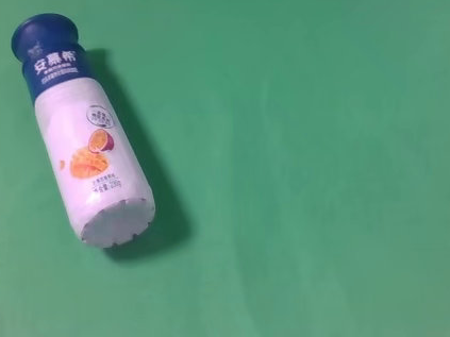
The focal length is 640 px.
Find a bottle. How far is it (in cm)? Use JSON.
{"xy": [104, 188], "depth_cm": 37.3}
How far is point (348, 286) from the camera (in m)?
0.372
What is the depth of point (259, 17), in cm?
52.6
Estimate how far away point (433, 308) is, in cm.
36.0
